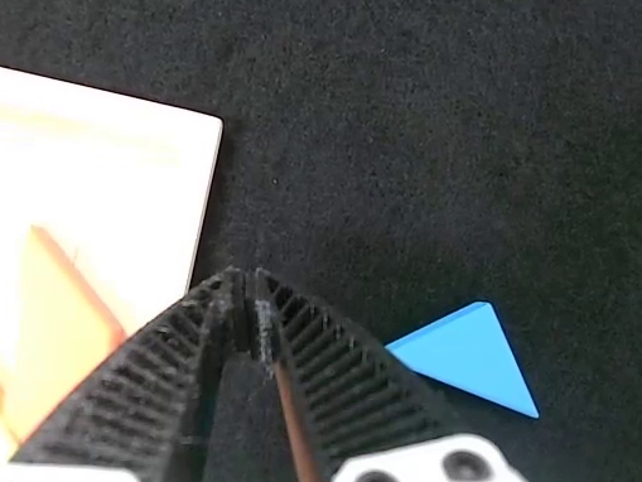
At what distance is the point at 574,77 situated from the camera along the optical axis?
172 millimetres

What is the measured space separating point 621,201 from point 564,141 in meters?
0.024

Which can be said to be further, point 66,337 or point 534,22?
point 534,22

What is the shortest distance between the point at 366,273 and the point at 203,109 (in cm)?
6.5

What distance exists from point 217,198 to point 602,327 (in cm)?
11.6

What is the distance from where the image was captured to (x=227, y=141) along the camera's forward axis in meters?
0.158

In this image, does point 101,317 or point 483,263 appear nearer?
point 101,317

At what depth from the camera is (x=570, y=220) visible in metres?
0.171

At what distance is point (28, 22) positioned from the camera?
0.495 feet

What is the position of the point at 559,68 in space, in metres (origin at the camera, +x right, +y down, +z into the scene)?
(0.070, -0.051, 0.171)

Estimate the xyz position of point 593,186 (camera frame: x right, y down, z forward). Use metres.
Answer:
(0.079, -0.016, 0.172)

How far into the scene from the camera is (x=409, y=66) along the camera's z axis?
0.165 metres

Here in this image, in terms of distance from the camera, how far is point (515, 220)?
16.8 centimetres

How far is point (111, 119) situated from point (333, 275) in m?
0.075

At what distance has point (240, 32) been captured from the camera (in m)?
0.159

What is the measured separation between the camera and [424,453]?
82 mm
